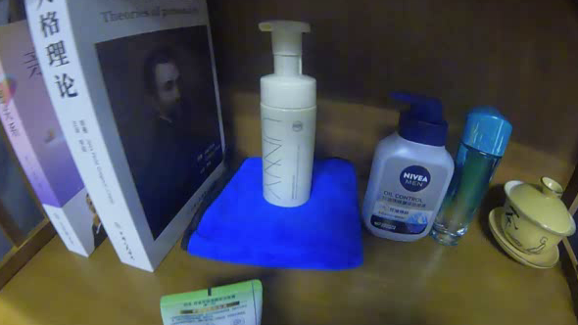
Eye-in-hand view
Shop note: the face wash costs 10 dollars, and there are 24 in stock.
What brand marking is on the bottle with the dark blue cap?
NIVEA MEN

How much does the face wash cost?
The face wash costs 10 dollars.

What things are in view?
There are two books, a blue cloth, a white pump bottle, a bottle with a dark blue cap, a slim teal bottle, a small lidded cup on a saucer and a green and white tube.

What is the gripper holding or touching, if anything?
Nothing that can be seen

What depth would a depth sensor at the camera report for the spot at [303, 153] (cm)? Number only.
25.3

